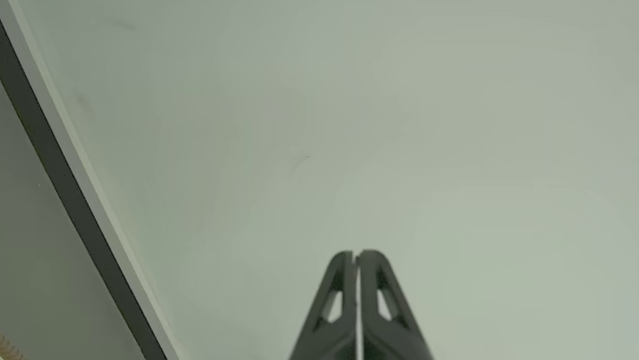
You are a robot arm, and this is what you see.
For point column 564, row 107 versus point column 327, row 223, the deeper object is point column 327, row 223.
In camera coordinates, point column 319, row 211 has a depth of 628 millimeters.
From the look of it, point column 222, row 176 is 626 millimeters from the camera.
Measured from the camera, point column 91, row 183 is 644 millimeters away.
The z-distance from the camera to point column 377, row 192 is 604 millimeters.
The camera depth at point column 186, row 229 is 668 millimeters.
The straight-line distance between point column 91, row 183 and point column 319, row 211 is 332 millimeters.
